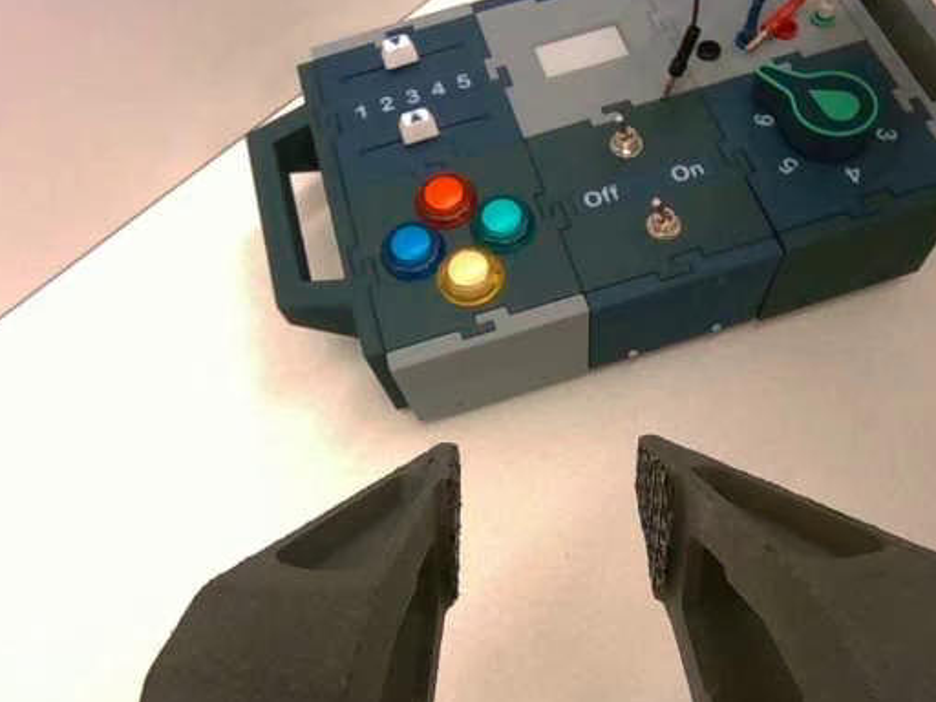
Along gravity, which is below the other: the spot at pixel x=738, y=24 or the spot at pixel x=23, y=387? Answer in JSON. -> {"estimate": "spot at pixel x=23, y=387"}
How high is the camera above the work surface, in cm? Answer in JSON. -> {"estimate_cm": 42.7}
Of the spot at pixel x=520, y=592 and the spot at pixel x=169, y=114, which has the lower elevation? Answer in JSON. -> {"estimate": "spot at pixel x=520, y=592"}
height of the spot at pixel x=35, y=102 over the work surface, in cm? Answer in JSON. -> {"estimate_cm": 11.2}
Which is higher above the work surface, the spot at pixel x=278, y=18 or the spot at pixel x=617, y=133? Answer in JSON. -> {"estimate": "spot at pixel x=617, y=133"}
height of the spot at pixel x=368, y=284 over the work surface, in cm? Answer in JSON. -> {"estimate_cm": 8.7}
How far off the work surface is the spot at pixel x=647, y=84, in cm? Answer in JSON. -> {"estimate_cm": 8.5}
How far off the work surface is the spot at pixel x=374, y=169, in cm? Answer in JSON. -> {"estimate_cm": 8.7}
